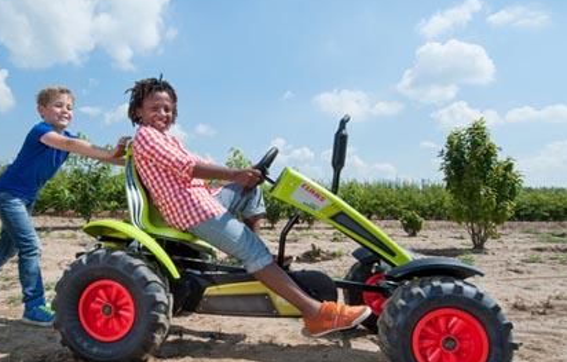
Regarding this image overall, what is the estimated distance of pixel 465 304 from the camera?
2.98m

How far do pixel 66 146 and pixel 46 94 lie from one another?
0.65m

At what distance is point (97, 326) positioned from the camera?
3422 millimetres

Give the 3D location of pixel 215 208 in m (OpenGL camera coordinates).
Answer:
(-0.42, -0.17, -3.53)

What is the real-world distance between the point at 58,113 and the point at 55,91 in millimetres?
182

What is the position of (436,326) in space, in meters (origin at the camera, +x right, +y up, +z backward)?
(0.80, -0.76, -3.00)

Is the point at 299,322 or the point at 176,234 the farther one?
the point at 299,322

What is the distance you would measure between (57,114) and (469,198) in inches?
329

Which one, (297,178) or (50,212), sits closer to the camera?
(297,178)

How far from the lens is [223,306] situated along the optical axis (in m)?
3.60

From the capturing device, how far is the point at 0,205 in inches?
175

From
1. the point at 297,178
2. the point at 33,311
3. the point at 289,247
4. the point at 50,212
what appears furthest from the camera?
the point at 50,212

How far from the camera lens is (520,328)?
14.6 ft

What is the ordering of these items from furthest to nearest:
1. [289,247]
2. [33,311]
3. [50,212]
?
[50,212], [289,247], [33,311]

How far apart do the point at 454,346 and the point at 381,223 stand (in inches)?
585

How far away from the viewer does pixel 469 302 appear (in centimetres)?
298

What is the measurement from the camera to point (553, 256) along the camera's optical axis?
9.42 m

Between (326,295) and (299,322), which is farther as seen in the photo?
(299,322)

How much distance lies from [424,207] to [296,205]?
17.5 m

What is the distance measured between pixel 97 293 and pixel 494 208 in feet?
29.1

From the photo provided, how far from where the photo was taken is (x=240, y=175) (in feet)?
11.4

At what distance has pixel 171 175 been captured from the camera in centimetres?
356

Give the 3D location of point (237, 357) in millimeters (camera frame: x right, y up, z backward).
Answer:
(-294, -1121, -3661)
